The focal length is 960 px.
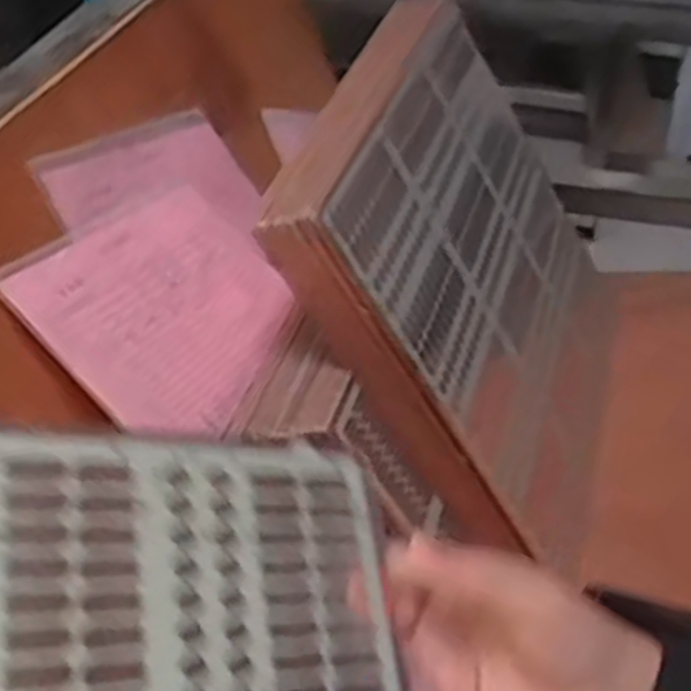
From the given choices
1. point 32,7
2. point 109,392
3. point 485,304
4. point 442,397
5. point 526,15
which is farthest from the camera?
point 32,7

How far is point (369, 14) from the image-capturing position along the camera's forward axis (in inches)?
37.94

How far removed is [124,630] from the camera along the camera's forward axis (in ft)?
1.046

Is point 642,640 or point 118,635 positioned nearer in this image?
point 118,635

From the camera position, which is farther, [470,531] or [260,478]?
[470,531]

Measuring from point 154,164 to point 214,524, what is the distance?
424 mm

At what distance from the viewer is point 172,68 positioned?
775 millimetres

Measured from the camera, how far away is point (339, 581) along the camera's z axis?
1.217 ft

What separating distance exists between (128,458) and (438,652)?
0.474 ft

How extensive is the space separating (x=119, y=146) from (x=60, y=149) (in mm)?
59

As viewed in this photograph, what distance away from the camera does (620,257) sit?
109.7cm

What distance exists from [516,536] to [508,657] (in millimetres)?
340

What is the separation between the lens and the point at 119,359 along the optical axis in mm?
608

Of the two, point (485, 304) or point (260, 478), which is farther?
point (485, 304)

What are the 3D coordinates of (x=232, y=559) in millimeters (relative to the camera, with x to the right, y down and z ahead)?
(-41, 78, 352)

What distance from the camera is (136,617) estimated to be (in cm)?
32.3

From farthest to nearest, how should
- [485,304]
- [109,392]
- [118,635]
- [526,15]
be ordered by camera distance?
[526,15] → [485,304] → [109,392] → [118,635]

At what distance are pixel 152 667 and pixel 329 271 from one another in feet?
1.076

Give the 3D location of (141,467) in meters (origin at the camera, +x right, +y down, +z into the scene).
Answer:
(-0.074, 0.044, 0.352)

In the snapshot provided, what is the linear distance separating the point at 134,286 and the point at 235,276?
0.088 meters

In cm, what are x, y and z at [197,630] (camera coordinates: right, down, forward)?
(-5.1, 9.8, 33.2)

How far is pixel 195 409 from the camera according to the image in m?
0.626

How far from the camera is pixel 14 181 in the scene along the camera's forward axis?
603 mm
